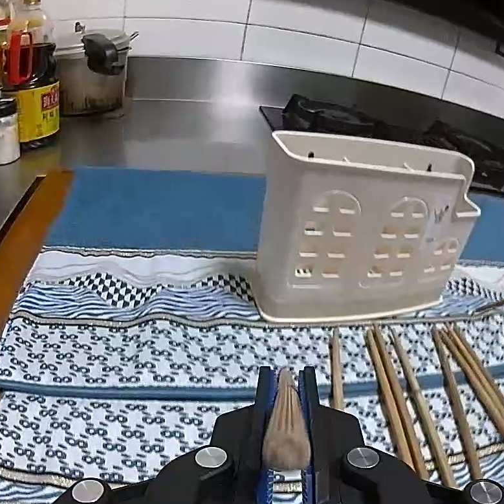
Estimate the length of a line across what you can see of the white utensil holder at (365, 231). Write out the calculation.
Physical span: about 15.7 cm
Edge pixels: (358, 319), (378, 140)
Span in the image = sqrt((378 - 358)^2 + (319 - 140)^2) = 180 px
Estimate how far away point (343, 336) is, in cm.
33.1
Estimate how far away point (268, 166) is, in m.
0.29
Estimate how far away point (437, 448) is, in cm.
24.8
